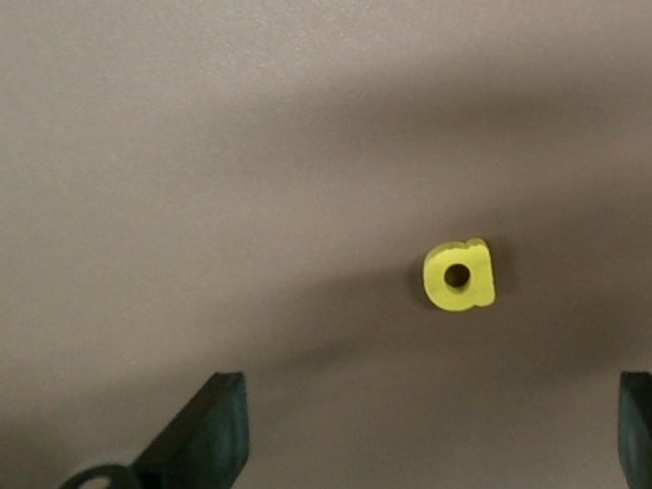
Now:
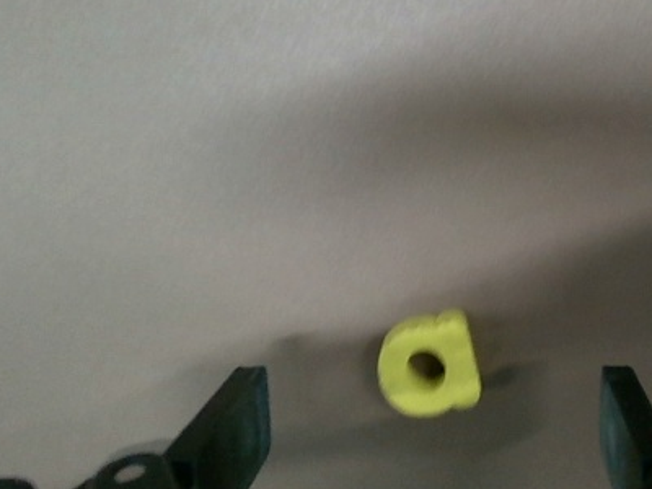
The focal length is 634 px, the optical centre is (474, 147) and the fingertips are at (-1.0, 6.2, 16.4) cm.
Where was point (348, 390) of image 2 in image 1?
[396, 294]
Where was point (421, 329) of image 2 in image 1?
[455, 250]
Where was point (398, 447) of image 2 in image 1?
[436, 333]
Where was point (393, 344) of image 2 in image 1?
[434, 260]
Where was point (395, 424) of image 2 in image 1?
[434, 316]
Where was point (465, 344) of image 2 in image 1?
[486, 261]
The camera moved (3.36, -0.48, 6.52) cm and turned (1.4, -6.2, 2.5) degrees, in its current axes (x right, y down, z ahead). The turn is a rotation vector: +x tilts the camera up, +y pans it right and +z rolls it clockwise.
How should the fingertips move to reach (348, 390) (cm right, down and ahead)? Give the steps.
Match in image 1: (396, 294)
Lens distortion: small
Without the rotation = (396, 294) rotated by (-1.4, 6.2, -2.5) degrees = (472, 311)
Disparity in x = 472 - 348 = 124 px
Pixels from centre = 472 - 474 = -2 px
Depth = (focal length * move right - pixels from centre * move ahead) / disparity = (634 * 3.36 - (-2) * 6.52) / 124 = (2130.24 - (-13.04)) / 124 = 2143.28 / 124 = 17.3 cm
Right of the camera = (x - centre x) * depth / focal length = (348 - 474) * 17.3 / 634 = -3.4 cm
Down from the camera = (y - centre y) * depth / focal length = (390 - 147) * 17.3 / 634 = 6.6 cm
Offset = (right, down, depth) - fingertips = (-3.4, 6.6, 17.3) - (-1.0, 6.2, 16.4) = (-2.4, 0.4, 0.9) cm
If I closed now, would that point be between the fingertips? maybe
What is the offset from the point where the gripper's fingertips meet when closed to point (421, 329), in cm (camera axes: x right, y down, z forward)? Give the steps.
Match in image 1: (455, 250)
Lens distortion: small
Without the rotation = (455, 250) rotated by (-1.4, 6.2, -2.5) degrees = (529, 266)
Disparity in x = 529 - 421 = 108 px
Pixels from centre = 529 - 474 = 55 px
Depth = (focal length * move right - pixels from centre * move ahead) / disparity = (634 * 3.36 - 55 * 6.52) / 108 = (2130.24 - 358.6) / 108 = 1771.64 / 108 = 16.4 cm
Right of the camera = (x - centre x) * depth / focal length = (421 - 474) * 16.4 / 634 = -1.4 cm
Down from the camera = (y - centre y) * depth / focal length = (329 - 147) * 16.4 / 634 = 4.7 cm
Offset = (right, down, depth) - fingertips = (-1.4, 4.7, 16.4) - (-1.0, 6.2, 16.4) = (-0.4, -1.5, 0.0) cm
If I closed now, would that point be between the fingertips? maybe
